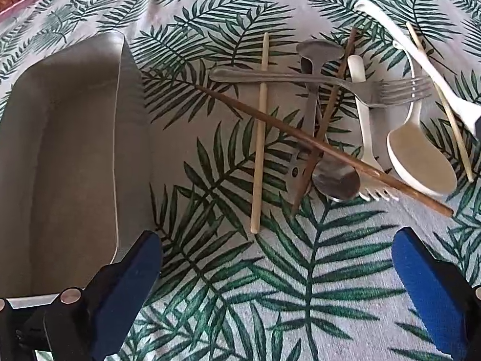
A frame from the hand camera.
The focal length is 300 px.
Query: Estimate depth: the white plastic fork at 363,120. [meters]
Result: About 0.216 m.
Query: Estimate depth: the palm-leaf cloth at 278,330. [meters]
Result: About 0.140 m.
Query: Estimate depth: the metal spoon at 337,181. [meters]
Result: About 0.187 m.
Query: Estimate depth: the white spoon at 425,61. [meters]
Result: About 0.245 m.
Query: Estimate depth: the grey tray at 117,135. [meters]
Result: About 0.151 m.
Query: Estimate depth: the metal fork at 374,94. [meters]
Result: About 0.229 m.
